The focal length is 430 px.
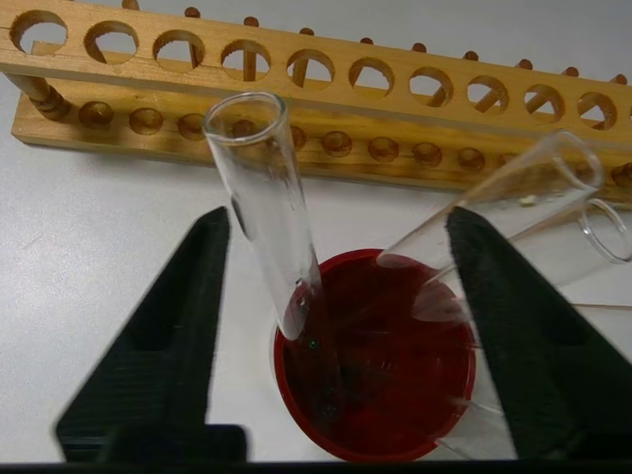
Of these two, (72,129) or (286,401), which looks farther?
(72,129)

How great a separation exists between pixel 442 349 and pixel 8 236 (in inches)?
9.54

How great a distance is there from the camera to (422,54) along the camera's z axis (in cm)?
20.5

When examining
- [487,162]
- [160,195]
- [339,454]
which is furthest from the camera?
[487,162]

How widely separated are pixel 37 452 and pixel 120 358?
198 millimetres

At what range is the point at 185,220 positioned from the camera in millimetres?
257

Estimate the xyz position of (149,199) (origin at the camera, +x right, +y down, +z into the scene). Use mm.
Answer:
(-102, -23, 257)

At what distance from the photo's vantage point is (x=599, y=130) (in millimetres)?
217

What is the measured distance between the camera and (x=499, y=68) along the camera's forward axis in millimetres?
211

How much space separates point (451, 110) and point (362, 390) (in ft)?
0.451

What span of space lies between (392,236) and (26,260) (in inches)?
8.63

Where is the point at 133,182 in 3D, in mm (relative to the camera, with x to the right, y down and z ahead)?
(-112, -33, 258)

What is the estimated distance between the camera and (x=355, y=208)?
0.908 ft

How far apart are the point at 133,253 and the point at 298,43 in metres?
0.150

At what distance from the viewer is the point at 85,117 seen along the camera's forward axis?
250mm

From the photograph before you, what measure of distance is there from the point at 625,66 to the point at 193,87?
35.2 cm

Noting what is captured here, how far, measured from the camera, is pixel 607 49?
34.7 cm

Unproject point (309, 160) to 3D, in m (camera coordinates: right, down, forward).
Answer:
(-0.004, -0.048, 0.264)

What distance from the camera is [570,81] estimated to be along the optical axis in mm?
217

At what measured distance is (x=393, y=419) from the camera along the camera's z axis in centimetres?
18.0

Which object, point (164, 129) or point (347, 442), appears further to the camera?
point (164, 129)

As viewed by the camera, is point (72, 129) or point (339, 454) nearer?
point (339, 454)

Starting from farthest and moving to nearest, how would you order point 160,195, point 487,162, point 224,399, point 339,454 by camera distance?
point 487,162, point 160,195, point 224,399, point 339,454
